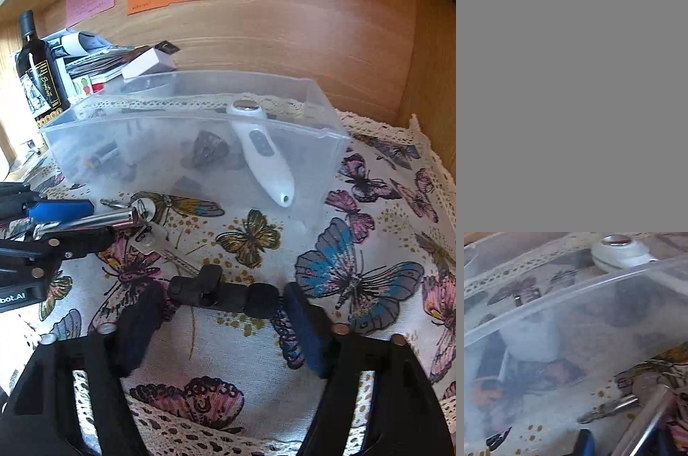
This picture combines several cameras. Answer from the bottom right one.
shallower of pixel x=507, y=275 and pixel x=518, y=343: pixel x=518, y=343
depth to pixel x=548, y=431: 127 mm
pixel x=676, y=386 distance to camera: 132 mm
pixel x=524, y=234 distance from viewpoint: 223 mm
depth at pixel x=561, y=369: 122 mm
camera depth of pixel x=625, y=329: 121 mm
